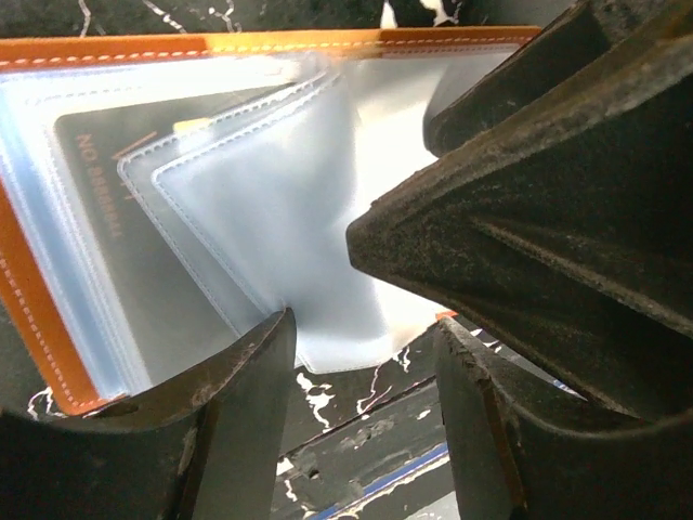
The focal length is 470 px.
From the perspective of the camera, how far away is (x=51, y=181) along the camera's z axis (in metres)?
0.11

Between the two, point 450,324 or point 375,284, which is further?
point 375,284

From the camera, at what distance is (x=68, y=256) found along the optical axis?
11.9cm

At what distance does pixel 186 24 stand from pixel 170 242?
54 mm

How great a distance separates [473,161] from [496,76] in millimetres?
57

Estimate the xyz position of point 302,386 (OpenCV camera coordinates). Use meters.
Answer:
(-0.017, 0.051, 0.190)

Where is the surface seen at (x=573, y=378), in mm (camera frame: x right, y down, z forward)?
(41, 21, 82)

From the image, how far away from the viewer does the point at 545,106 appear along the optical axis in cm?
6.4

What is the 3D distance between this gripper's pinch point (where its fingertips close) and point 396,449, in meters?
0.13

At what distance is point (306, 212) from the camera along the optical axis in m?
0.13

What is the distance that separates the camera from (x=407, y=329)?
176 millimetres

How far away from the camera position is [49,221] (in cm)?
11.3

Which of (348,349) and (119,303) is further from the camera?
(348,349)

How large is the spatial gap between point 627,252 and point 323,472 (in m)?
0.20

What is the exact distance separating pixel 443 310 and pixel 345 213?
67 mm

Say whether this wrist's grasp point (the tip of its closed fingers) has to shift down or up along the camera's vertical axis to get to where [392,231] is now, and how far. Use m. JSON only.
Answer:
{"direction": "up", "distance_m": 0.025}

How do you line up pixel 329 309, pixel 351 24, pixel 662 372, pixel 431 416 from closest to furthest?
pixel 662 372, pixel 351 24, pixel 329 309, pixel 431 416

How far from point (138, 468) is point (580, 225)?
2.76 inches

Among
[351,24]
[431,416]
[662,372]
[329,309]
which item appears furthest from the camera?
[431,416]

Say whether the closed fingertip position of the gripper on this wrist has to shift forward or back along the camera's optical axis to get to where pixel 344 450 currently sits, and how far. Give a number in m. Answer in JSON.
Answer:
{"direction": "forward", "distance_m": 0.082}

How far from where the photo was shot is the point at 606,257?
0.237ft

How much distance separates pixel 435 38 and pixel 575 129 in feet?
0.27

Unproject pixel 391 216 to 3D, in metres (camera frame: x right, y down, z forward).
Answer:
(0.009, -0.009, 0.093)

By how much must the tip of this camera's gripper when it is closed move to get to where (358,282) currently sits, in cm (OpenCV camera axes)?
(-0.1, -1.2, 0.4)

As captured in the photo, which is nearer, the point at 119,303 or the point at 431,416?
the point at 119,303

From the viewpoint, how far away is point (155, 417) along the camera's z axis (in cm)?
6.8

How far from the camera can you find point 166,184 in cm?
11.9
